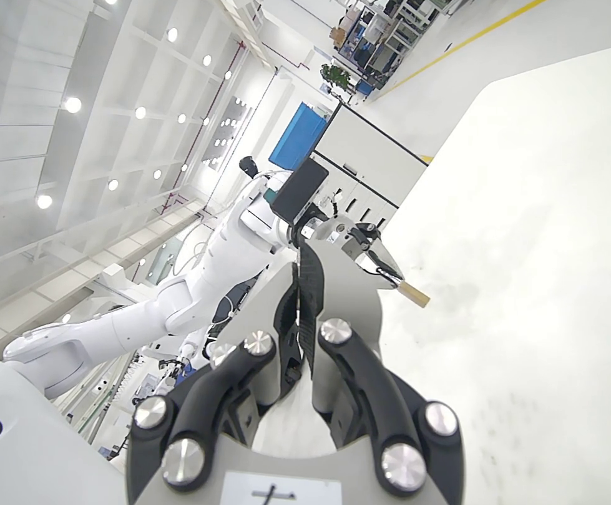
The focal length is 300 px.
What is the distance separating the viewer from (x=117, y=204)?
17.529ft

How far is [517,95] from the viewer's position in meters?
0.458

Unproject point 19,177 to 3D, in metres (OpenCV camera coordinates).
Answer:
(-3.465, -0.926, 3.238)

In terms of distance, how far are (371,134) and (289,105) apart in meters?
5.078

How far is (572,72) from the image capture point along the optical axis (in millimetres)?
368

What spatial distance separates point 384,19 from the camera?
213.25 inches

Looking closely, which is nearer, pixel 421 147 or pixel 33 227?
pixel 421 147

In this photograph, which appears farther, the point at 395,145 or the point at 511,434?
the point at 395,145

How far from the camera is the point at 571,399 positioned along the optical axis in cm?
20.2

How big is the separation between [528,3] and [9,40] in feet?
15.326

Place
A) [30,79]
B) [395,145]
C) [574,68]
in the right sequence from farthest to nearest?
[30,79] > [395,145] > [574,68]

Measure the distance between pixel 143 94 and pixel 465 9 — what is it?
490.5 cm

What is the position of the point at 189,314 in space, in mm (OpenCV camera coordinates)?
(-223, 121, 577)

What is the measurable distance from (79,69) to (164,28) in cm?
166.8

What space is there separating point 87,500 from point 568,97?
805mm

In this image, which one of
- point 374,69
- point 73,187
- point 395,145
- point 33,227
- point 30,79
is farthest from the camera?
point 374,69

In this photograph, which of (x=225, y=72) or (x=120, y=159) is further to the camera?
(x=225, y=72)

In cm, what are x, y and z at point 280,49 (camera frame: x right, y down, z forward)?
(-47.0, -437.9, 631.1)

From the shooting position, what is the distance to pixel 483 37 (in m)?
2.871

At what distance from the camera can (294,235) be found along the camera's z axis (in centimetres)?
40.9

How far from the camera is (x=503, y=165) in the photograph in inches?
16.14

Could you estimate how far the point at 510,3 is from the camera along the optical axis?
8.796ft

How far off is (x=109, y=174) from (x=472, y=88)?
514.7cm
